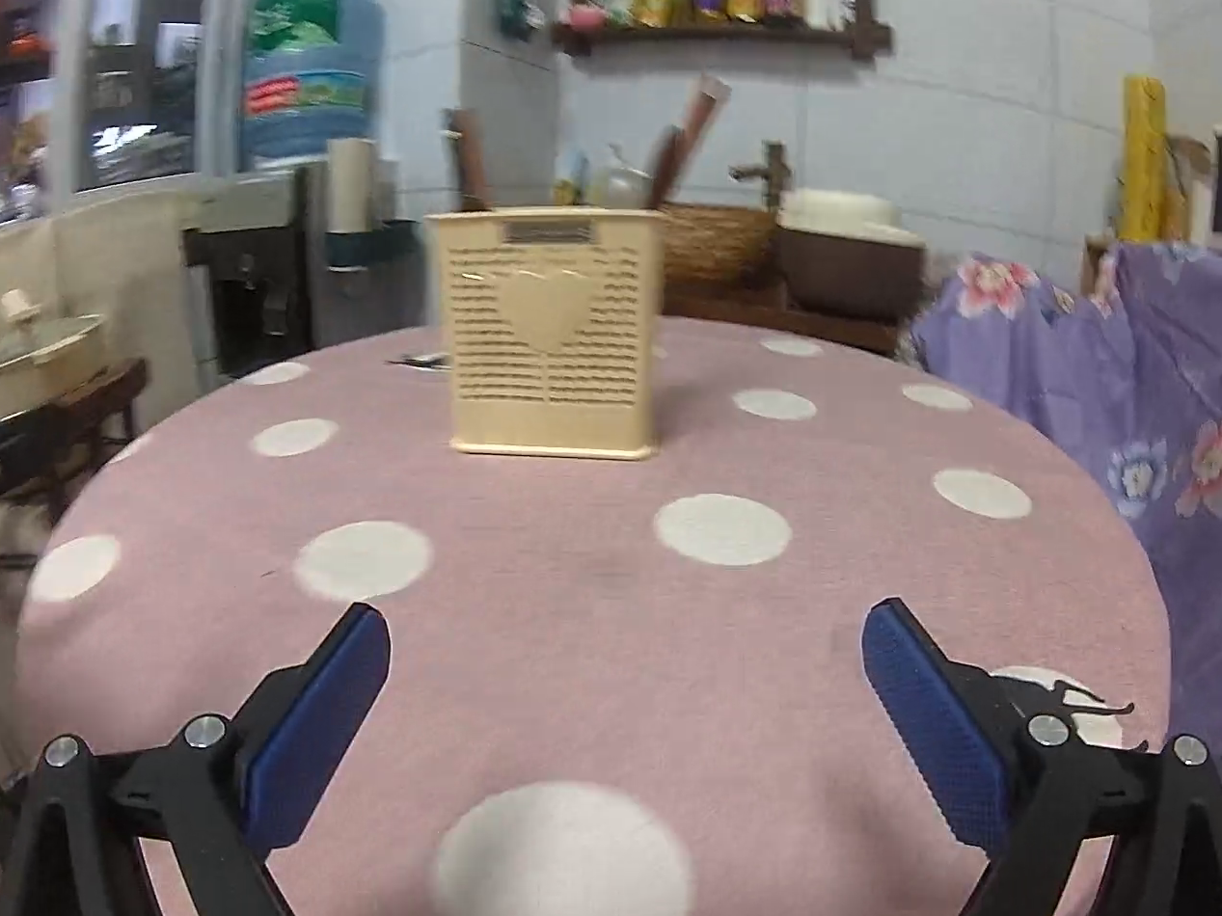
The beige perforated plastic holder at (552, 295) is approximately 13.1cm in width.
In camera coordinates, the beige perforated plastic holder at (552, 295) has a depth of 34.5cm.
